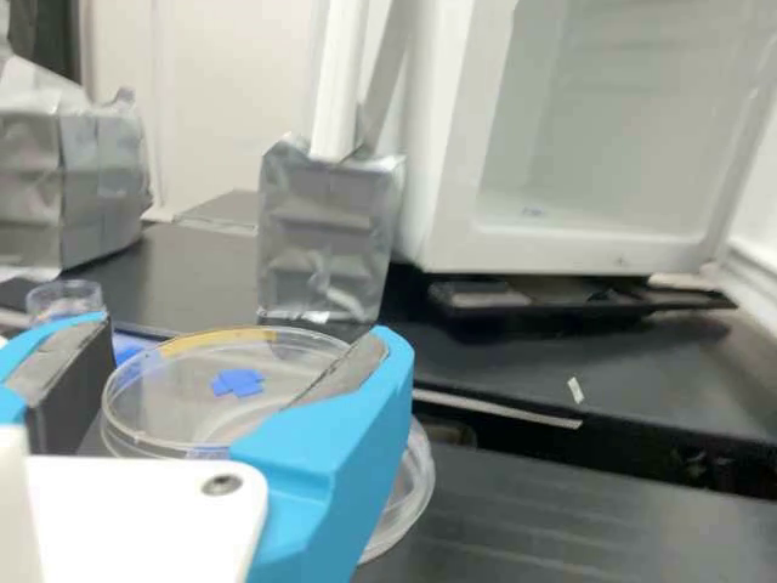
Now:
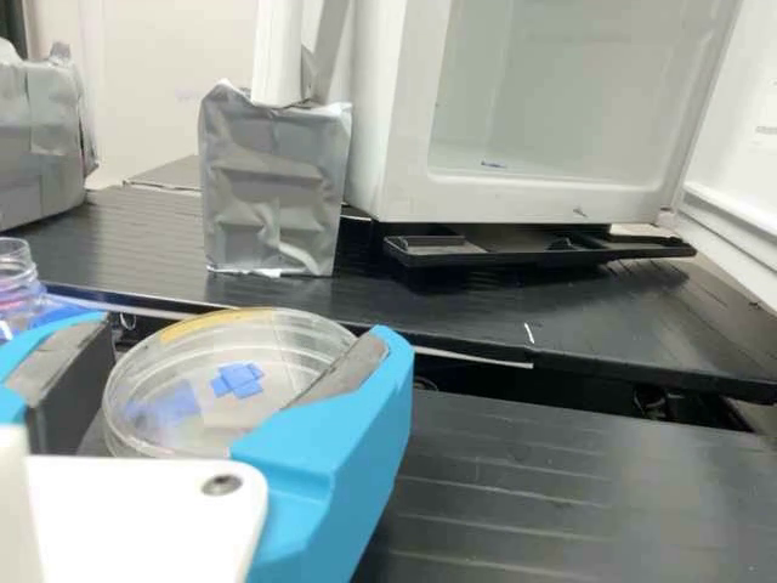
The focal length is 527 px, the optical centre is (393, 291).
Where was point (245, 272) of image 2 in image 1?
[294, 317]
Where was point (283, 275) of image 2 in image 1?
[330, 320]
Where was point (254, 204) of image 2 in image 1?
[306, 251]
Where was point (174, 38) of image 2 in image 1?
[222, 77]
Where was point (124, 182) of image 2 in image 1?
[174, 219]
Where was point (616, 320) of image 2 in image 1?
[661, 377]
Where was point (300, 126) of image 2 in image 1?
[354, 179]
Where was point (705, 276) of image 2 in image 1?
[746, 330]
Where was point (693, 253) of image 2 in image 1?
[735, 307]
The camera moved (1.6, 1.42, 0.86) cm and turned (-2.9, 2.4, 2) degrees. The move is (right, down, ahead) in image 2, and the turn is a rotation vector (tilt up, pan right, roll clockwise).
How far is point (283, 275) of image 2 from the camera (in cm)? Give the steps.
Match in image 1: (330, 320)
Lens distortion: small
Without the rotation = (330, 320) rotated by (2.9, -2.4, -2) degrees = (308, 296)
Parallax in x = 308 − 283 = 25 px
Pixels from centre = 308 − 393 = -85 px
Depth = (focal length × move right − pixels from centre × move ahead) ÷ parallax = (527 × 1.6 − (-85) × 0.86) ÷ 25 = (843.2 − (-73.1)) ÷ 25 = 916.3 ÷ 25 = 36.7 cm
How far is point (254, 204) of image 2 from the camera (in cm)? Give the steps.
Match in image 1: (306, 251)
Lens distortion: small
Without the rotation = (306, 251) rotated by (2.9, -2.4, -2) degrees = (281, 227)
Parallax in x = 281 − 254 = 27 px
Pixels from centre = 281 − 393 = -112 px
Depth = (focal length × move right − pixels from centre × move ahead) ÷ parallax = (527 × 1.6 − (-112) × 0.86) ÷ 27 = (843.2 − (-96.32)) ÷ 27 = 939.52 ÷ 27 = 34.8 cm
